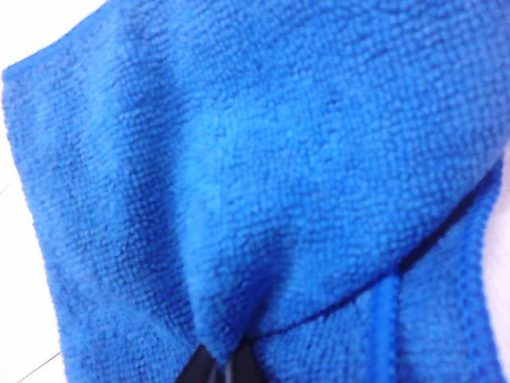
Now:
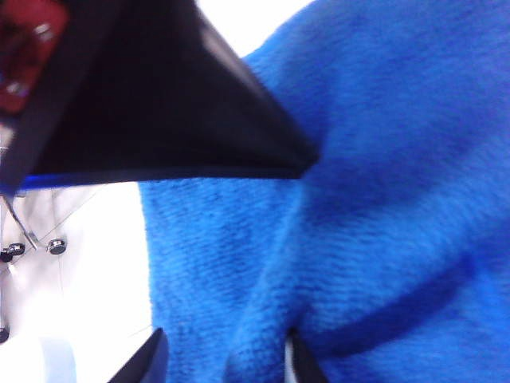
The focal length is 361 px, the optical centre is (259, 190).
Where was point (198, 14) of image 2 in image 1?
out of view
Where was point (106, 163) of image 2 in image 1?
moved
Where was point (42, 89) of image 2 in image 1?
out of view
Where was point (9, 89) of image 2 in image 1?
out of view
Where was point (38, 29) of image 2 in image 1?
out of view
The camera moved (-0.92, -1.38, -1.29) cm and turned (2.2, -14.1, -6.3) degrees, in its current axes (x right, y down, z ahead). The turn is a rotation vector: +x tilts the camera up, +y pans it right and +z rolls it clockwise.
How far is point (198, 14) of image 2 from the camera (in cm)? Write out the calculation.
In image 1: out of view, so can't triangulate
Depth by eye ≈ 7.0 cm
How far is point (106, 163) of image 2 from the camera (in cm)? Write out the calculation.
In image 1: it moved, so can't triangulate
Depth by eye ≈ 8.1 cm
